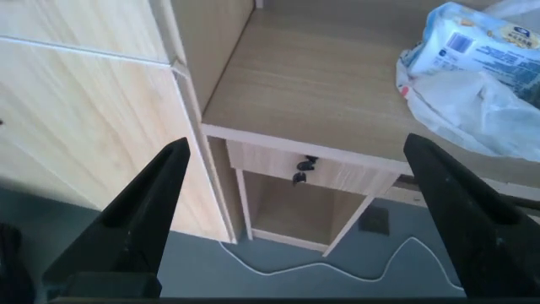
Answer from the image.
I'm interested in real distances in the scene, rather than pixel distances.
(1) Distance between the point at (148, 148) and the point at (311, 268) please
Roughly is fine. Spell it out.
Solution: Seventy-three centimetres.
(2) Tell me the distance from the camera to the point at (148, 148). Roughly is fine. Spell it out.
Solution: Fifty centimetres.
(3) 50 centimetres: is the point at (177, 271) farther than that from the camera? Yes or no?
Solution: Yes.
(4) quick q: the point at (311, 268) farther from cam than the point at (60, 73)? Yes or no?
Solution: Yes.
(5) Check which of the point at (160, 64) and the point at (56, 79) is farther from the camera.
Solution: The point at (56, 79).
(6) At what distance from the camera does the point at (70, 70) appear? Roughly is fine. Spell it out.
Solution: Thirty-six centimetres.
